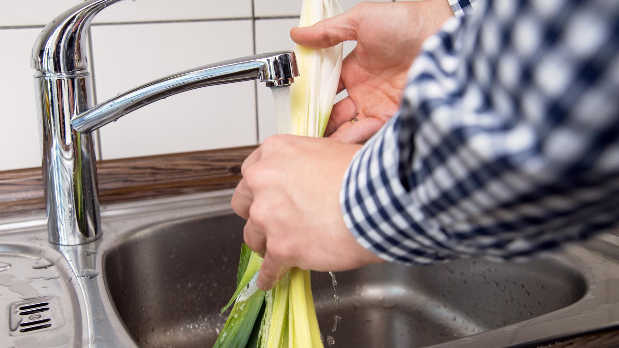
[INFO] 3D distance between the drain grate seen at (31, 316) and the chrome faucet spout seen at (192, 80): 225mm.
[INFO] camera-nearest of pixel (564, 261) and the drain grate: The drain grate.
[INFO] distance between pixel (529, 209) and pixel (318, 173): 140mm.
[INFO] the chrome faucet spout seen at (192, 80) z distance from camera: 591mm.
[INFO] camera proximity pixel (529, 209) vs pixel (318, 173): Pixel (529, 209).
